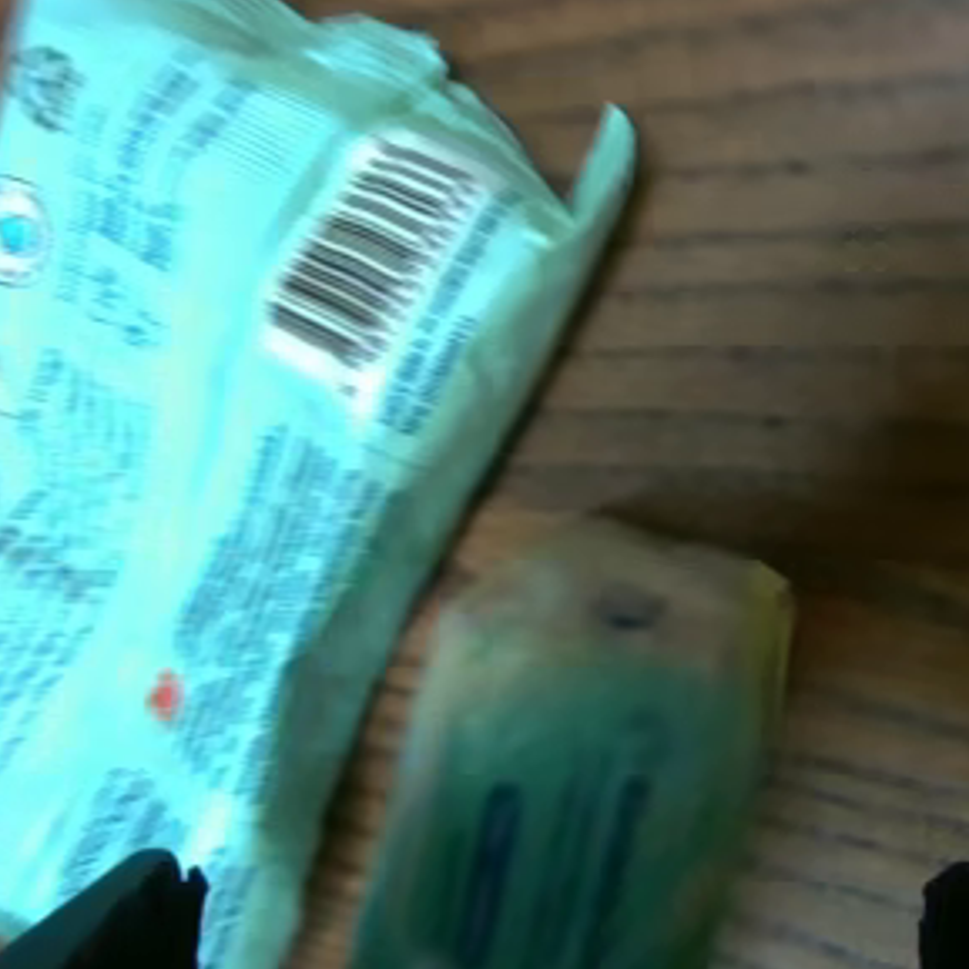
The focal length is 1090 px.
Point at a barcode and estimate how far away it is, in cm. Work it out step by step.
Location: (380, 239)
Edge pixels: (311, 351), (432, 154)
Span in the image = √((432 − 311)² + (351 − 154)²) = 231 px
True span ≈ 2.4 cm
Depth = focal length × true span / span in the image = 1090 × 2.4 / 231 = 11.3 cm
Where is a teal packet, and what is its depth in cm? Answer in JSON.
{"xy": [276, 253], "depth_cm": 11.2}
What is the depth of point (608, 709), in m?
0.08
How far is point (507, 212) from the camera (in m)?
0.11
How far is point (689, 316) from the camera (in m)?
0.12
